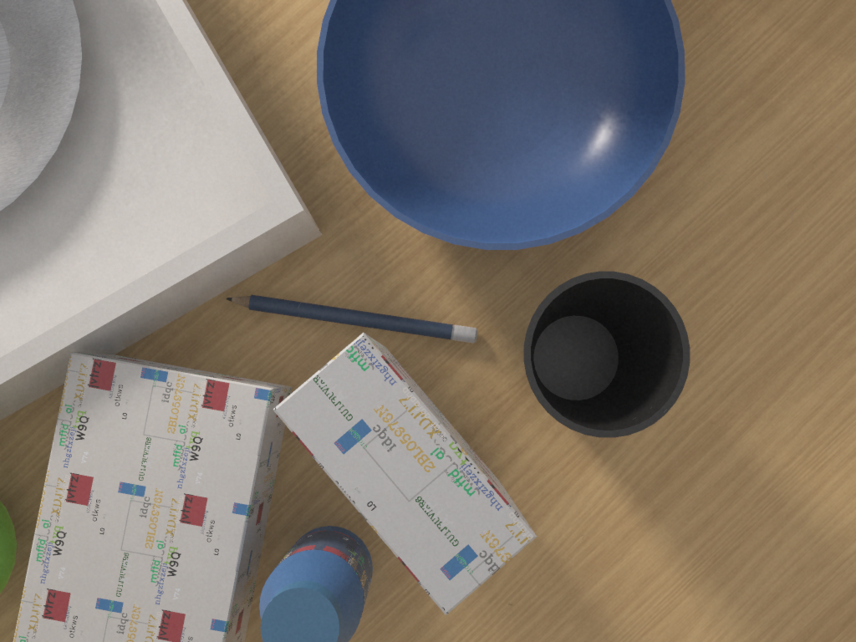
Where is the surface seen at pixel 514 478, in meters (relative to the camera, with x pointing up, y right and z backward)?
(-0.078, 0.043, -0.494)

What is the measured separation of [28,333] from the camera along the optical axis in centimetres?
49.5

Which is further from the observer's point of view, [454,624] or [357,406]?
[454,624]

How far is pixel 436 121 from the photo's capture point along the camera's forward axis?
0.50m

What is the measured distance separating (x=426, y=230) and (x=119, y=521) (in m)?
0.19

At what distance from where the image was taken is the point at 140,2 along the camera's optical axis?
1.653 feet

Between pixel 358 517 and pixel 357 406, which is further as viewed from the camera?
pixel 358 517

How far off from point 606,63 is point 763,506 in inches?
9.22

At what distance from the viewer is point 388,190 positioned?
18.59 inches

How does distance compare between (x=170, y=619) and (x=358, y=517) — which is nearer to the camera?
(x=170, y=619)

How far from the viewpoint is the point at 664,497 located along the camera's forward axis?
0.49m

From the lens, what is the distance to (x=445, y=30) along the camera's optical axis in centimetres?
50.1

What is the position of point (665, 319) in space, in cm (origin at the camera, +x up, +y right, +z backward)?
(0.1, 10.0, -41.7)

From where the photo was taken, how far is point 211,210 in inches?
19.61

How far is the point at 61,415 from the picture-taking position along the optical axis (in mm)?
432

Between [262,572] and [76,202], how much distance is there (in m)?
0.21

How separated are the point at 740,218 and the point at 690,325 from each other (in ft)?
0.20
